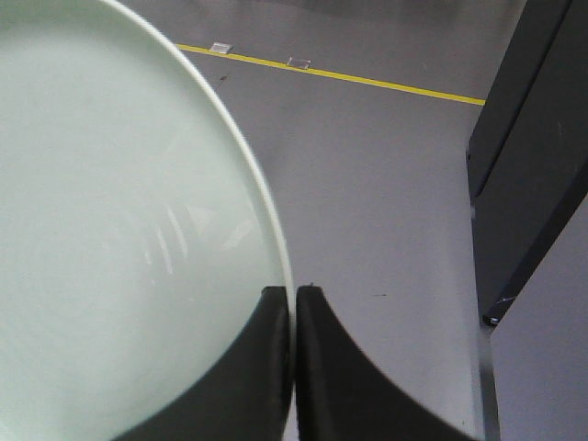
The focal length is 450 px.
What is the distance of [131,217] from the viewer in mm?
146

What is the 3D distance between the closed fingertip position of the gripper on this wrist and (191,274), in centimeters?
3.9

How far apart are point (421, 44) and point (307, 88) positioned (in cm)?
95.3

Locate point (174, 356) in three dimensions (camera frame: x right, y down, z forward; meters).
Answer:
(-0.038, 0.049, 0.145)

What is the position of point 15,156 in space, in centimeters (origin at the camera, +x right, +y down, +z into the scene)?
(-9.1, -1.6, 14.9)

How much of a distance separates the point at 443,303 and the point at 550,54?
74.2cm

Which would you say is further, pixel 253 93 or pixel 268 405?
pixel 253 93

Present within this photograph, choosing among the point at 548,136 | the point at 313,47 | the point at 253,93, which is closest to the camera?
the point at 548,136

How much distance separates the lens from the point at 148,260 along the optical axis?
14.6 cm

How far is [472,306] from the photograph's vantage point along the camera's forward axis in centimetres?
134.6

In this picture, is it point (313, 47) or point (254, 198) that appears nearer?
point (254, 198)

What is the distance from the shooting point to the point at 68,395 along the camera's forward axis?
6.05 inches

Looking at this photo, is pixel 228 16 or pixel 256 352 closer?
pixel 256 352

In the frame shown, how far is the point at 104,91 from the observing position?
140 mm

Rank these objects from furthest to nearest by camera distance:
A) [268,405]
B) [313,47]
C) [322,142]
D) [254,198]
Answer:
[313,47]
[322,142]
[254,198]
[268,405]

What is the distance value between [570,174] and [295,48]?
1.933 m

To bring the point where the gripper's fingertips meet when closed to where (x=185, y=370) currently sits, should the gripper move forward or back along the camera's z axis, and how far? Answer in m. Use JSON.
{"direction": "forward", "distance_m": 0.023}

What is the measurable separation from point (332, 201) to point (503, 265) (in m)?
0.628

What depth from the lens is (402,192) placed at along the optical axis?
1.714 meters

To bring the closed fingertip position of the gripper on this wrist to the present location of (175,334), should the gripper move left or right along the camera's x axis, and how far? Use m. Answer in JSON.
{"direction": "left", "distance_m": 0.037}

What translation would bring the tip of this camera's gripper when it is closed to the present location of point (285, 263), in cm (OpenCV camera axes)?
(-0.2, -1.4, 0.6)

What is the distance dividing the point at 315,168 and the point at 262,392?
172.4 cm

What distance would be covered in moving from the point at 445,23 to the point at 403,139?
1512mm

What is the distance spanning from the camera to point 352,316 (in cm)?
128.8

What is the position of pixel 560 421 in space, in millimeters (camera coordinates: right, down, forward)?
(451, 364, 762)

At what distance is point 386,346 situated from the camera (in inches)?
48.26

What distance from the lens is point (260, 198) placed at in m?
0.130
